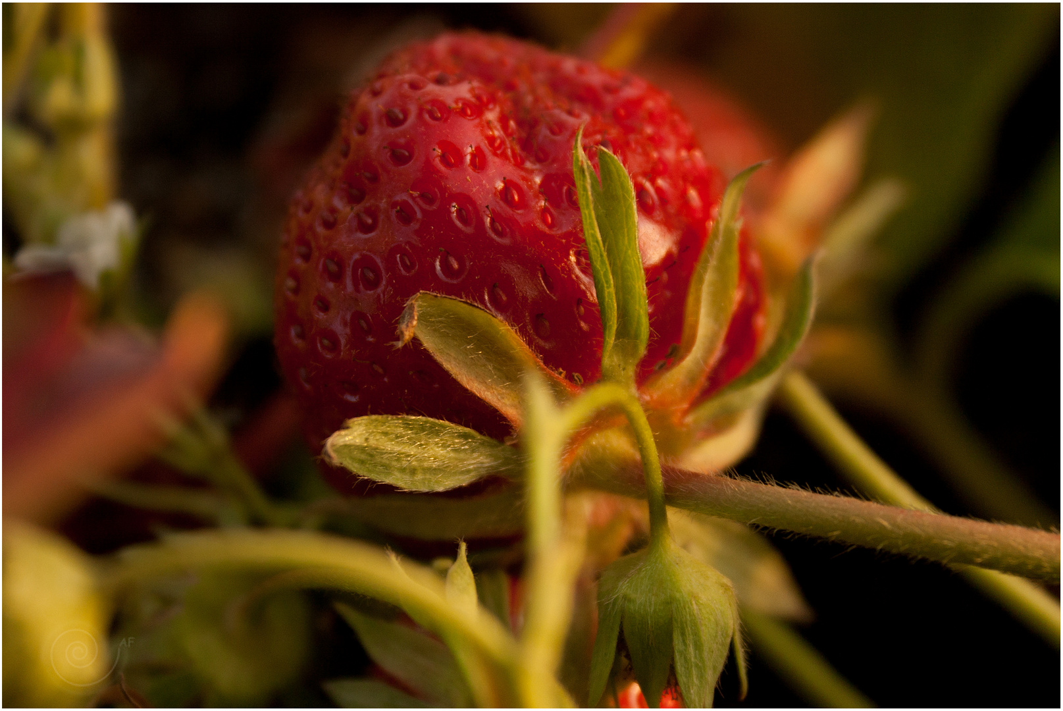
Q: depth from camera for the spot at (669, 574)
A: The spot at (669, 574) is at a depth of 57 millimeters.
Q: What's the distance from my viewpoint to the green sepal located at (615, 259)?
A: In this image, the depth of the green sepal located at (615, 259) is roughly 59 millimeters.
Q: Depth to the green flower bud located at (665, 623), please.
A: The depth of the green flower bud located at (665, 623) is 56 millimeters.
Q: I'd like the distance from the camera to the strawberry stem located at (641, 438).
A: In camera coordinates, the strawberry stem located at (641, 438) has a depth of 57 millimeters.
Q: What distance separates the strawberry stem located at (641, 438) from the red strawberry located at (484, 224)?
A: Measured in 3D, the distance from the strawberry stem located at (641, 438) to the red strawberry located at (484, 224) is 15 millimeters.
Q: What distance separates the spot at (19, 414) from the camera?
A: The camera is separated from the spot at (19, 414) by 70 millimeters.
Q: The red strawberry located at (484, 224) — depth?
A: The distance from the camera to the red strawberry located at (484, 224) is 63 millimeters.
